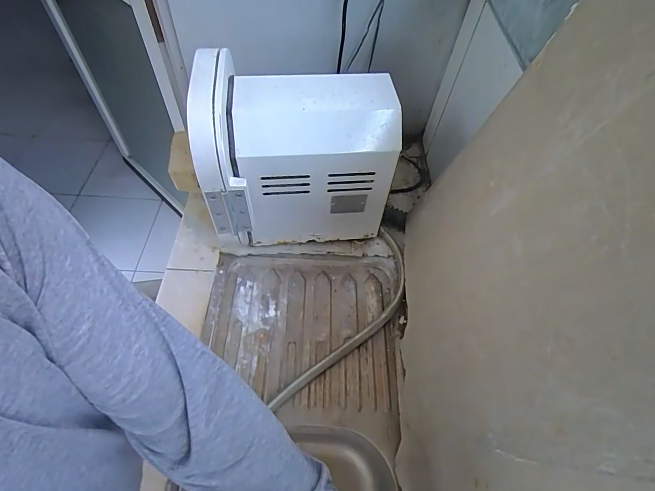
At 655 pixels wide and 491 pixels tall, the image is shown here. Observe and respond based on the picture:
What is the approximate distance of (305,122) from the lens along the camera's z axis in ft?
2.03

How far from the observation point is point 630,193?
30.0 cm

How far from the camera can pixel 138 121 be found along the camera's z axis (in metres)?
1.57

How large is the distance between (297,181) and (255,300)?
26.5 cm

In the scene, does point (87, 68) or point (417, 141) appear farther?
point (87, 68)

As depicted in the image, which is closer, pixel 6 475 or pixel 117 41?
pixel 6 475

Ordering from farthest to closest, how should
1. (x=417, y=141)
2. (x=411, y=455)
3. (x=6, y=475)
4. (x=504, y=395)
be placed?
(x=417, y=141), (x=411, y=455), (x=504, y=395), (x=6, y=475)

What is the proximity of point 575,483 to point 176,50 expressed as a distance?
1.00 metres

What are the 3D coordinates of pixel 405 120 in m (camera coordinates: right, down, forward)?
(0.217, -0.348, 1.013)

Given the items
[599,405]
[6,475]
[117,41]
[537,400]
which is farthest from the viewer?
[117,41]

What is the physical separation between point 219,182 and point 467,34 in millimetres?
623

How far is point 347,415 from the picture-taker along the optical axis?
636 millimetres

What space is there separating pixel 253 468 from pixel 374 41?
2.773ft

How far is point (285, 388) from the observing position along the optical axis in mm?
631

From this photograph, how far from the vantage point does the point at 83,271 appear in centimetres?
27.0

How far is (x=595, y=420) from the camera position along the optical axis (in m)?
0.28

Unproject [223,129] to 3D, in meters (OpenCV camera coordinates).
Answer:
(-0.164, -0.184, 0.577)

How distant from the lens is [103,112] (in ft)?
5.49

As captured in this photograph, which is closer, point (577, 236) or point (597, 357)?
point (597, 357)

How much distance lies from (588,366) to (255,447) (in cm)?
31.3

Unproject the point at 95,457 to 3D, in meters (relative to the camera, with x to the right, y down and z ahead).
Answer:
(-0.206, 0.189, 0.324)

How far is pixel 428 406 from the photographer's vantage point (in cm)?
53.7

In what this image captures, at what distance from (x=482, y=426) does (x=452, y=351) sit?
112mm
